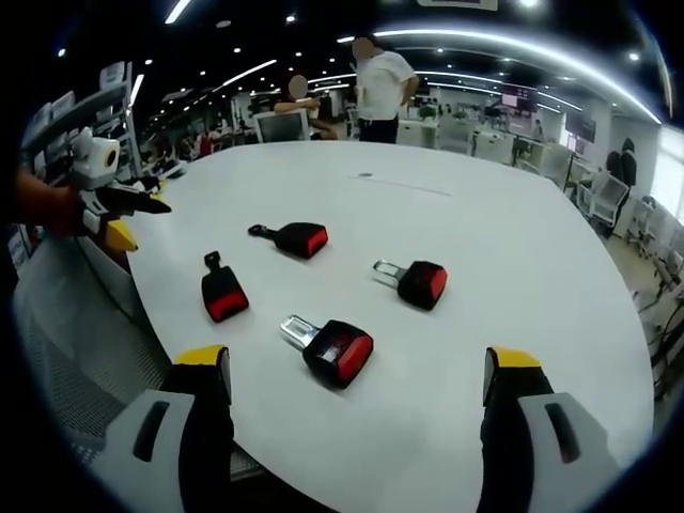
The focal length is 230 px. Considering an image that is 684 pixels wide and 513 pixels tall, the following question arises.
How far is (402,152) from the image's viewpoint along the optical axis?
3.043 ft

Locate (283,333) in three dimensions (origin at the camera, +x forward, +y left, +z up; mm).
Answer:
(219, 69, -83)

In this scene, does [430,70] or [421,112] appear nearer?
[421,112]

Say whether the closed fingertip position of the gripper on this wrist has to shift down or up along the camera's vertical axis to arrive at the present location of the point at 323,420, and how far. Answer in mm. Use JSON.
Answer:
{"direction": "down", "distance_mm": 73}

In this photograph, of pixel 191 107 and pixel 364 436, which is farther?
pixel 191 107

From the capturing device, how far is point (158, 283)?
0.283 meters

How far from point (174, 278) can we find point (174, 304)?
6.9cm

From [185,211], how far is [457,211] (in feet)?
2.388

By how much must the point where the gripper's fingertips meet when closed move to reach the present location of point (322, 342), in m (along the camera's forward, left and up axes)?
(0.056, 0.027, -0.014)

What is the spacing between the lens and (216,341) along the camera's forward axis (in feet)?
0.677

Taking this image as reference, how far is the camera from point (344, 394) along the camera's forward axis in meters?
0.165

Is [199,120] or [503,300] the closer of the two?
[503,300]

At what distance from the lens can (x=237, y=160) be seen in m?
1.094

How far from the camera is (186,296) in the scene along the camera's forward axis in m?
0.261

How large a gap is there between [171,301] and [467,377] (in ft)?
1.251

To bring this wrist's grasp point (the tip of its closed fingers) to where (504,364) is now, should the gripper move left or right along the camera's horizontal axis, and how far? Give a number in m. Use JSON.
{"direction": "right", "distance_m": 0.050}

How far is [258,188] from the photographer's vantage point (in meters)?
0.612

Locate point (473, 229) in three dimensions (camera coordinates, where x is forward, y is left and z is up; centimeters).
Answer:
(36.9, -22.8, 4.5)

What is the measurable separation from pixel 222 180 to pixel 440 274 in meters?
0.871

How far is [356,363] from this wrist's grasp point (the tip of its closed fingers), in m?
0.052

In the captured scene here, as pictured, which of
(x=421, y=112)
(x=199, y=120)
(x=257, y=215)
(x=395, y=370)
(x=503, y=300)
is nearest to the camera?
(x=395, y=370)

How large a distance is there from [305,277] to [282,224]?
16.3 centimetres

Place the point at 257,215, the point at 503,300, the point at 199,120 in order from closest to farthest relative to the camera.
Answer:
1. the point at 503,300
2. the point at 257,215
3. the point at 199,120

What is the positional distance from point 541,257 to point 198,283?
566 millimetres

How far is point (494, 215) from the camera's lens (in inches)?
16.40

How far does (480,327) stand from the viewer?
0.678 feet

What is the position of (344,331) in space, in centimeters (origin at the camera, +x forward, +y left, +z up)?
(18.8, 0.4, -6.7)
